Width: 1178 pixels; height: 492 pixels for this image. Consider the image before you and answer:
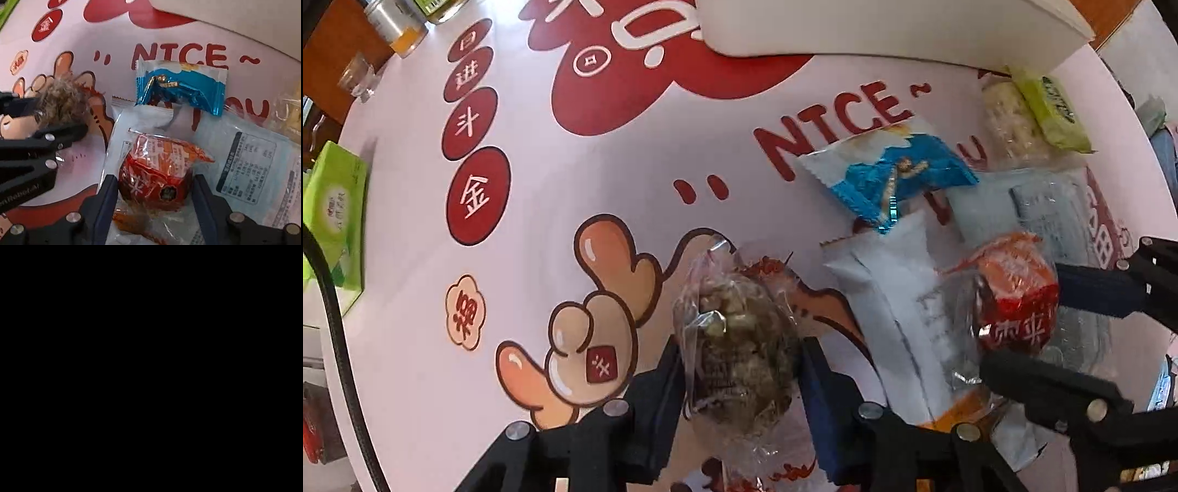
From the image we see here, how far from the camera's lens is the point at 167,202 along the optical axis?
102 millimetres

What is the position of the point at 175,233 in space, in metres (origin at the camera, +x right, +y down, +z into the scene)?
(0.016, 0.070, 0.111)

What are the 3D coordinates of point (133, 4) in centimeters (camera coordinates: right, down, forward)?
(-2.1, -14.4, 21.1)

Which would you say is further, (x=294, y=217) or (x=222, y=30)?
(x=222, y=30)

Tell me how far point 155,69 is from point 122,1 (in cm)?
13.9

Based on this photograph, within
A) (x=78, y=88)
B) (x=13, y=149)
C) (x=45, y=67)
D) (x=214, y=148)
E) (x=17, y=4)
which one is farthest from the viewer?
(x=17, y=4)

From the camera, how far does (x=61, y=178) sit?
0.553ft

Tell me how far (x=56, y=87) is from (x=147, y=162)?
0.354ft

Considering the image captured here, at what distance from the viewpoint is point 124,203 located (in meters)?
0.115

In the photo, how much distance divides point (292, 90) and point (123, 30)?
18.4cm

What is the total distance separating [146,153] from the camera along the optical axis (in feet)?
0.363

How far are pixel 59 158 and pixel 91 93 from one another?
7.0cm

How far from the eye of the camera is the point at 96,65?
19.4 cm

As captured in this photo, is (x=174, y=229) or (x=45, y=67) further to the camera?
(x=45, y=67)

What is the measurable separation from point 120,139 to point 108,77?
0.072 meters

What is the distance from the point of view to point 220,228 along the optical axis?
6.7cm

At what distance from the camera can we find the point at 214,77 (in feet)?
0.501

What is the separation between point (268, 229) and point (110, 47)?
205 mm

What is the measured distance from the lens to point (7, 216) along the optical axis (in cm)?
16.9

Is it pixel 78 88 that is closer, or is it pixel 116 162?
pixel 116 162

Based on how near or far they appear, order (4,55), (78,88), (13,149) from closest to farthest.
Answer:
1. (13,149)
2. (78,88)
3. (4,55)

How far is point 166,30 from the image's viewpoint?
0.190 meters

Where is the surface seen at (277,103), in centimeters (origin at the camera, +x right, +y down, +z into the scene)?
(10.5, -1.6, 13.9)
